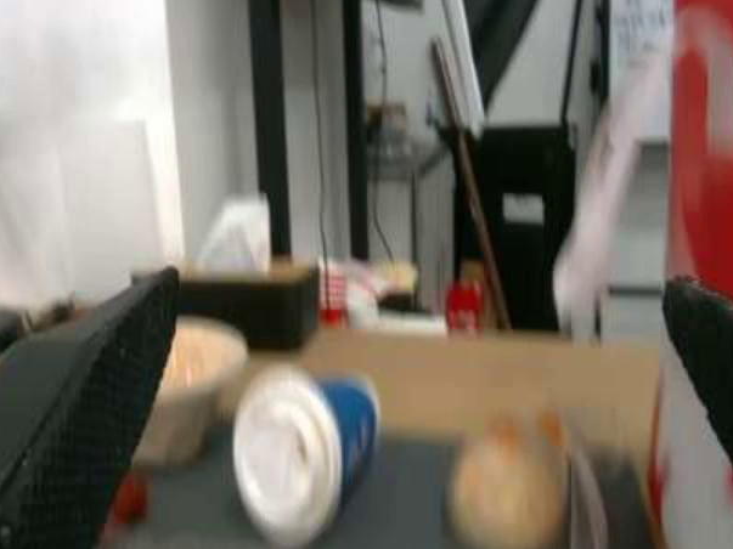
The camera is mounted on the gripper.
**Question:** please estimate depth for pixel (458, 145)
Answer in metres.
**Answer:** 2.653 metres.

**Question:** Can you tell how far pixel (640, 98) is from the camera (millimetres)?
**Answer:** 238 millimetres.

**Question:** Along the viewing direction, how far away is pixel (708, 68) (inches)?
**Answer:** 9.3 inches.

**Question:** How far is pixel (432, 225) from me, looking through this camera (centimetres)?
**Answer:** 221.1 centimetres.

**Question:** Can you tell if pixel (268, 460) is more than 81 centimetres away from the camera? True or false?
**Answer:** False.

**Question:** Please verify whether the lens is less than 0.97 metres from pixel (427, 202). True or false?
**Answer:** False.

